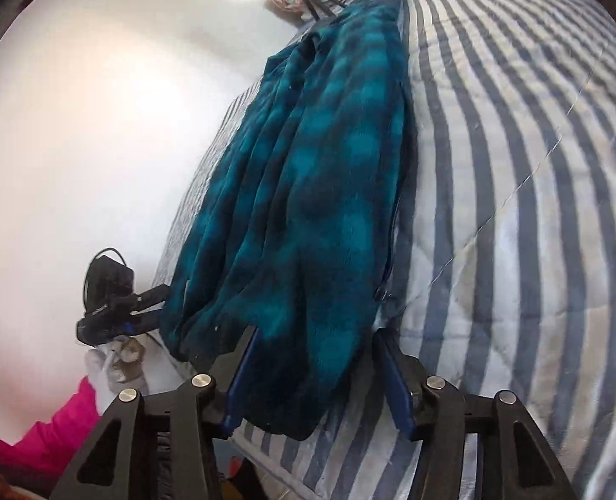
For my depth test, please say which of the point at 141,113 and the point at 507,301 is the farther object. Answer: That's the point at 141,113.
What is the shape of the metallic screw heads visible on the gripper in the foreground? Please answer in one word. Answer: Round
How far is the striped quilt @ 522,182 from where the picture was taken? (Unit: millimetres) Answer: The striped quilt @ 522,182 sits about 82 millimeters away.
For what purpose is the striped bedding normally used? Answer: Covering a bed.
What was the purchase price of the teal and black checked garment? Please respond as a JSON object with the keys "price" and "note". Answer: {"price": null, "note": "The purchase price cannot be determined from the photo."}
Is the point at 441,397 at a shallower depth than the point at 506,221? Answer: yep
